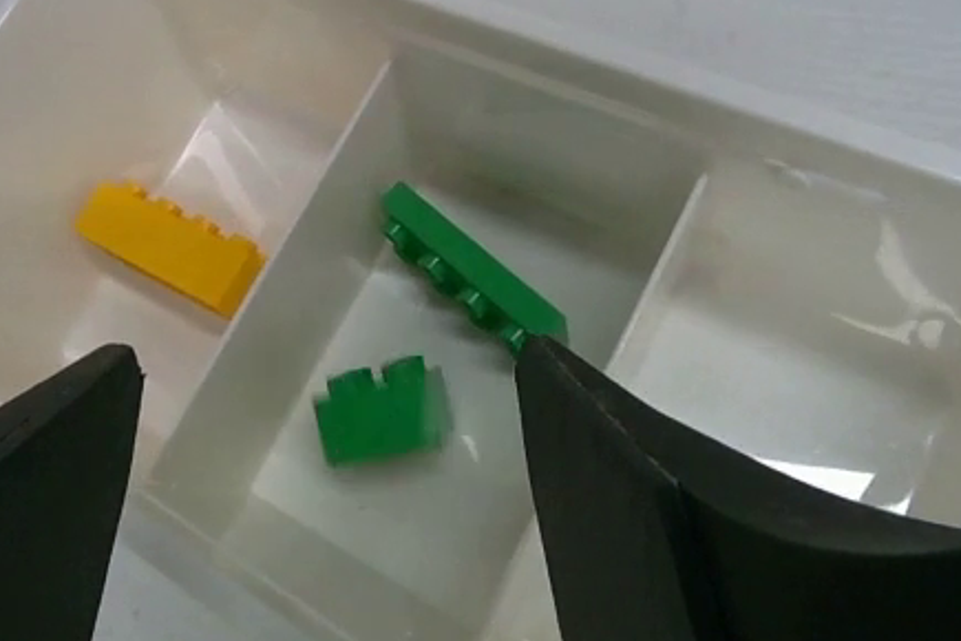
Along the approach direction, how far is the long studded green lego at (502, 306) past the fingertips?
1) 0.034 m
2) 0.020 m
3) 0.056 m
3
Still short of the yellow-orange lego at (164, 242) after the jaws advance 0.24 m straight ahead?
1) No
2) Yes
1
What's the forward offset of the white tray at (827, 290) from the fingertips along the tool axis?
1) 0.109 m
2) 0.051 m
2
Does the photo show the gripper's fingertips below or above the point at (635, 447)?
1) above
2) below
1
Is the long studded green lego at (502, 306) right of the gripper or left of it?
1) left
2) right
2
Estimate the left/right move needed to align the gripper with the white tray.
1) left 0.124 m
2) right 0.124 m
2
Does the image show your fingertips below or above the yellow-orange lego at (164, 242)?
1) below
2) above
1
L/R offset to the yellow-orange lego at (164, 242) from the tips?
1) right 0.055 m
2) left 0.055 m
2
